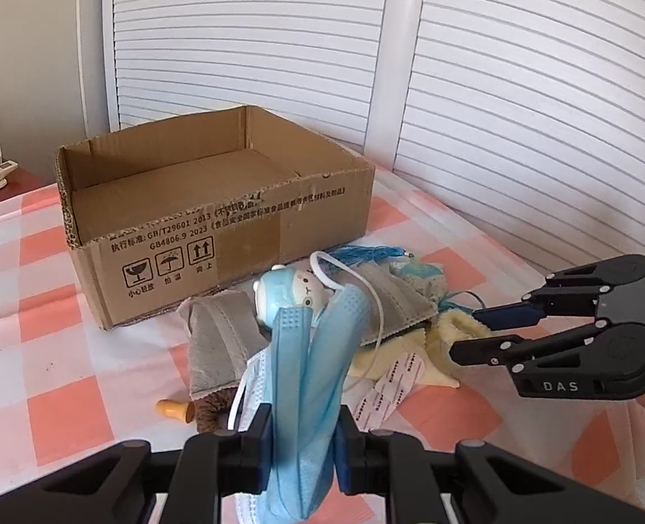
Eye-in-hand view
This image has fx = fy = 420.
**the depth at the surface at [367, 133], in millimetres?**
The surface at [367, 133] sits about 593mm away.

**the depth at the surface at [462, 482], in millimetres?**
The surface at [462, 482] sits about 81mm away.

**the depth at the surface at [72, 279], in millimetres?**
The surface at [72, 279] sits about 322mm away.

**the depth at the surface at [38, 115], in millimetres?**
The surface at [38, 115] sits about 816mm away.

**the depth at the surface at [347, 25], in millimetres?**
The surface at [347, 25] sits about 563mm away.

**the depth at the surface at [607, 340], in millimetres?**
The surface at [607, 340] sits about 185mm away.

